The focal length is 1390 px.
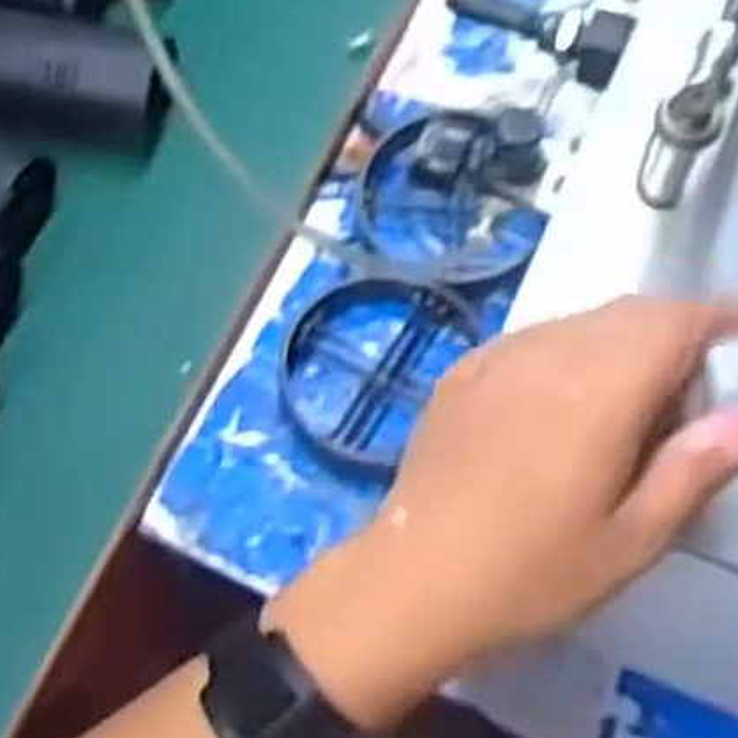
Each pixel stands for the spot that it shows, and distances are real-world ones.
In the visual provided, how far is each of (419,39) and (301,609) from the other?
1.329 ft

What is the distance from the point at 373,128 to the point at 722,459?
1.125 feet

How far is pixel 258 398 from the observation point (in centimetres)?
67.1

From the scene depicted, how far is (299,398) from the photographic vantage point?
67.4 cm

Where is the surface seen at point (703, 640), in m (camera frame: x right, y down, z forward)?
(0.140, 0.113, 0.621)

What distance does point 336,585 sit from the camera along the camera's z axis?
1.508ft

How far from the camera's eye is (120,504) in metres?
0.631

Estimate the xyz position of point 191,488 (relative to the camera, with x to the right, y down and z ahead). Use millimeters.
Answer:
(-84, 55, 658)

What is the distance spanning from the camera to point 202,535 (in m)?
0.651

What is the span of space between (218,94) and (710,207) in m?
0.284

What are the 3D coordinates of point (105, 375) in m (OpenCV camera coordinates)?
(-0.125, 0.003, 0.653)

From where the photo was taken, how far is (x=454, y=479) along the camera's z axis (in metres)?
0.458

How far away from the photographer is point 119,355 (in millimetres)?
658

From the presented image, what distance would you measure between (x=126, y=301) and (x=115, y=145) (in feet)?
0.282

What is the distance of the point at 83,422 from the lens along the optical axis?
0.641 meters

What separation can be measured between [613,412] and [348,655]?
113mm

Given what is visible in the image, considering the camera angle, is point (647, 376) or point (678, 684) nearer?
point (647, 376)

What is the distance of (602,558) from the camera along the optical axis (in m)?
0.447

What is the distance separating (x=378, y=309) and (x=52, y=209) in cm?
17.2
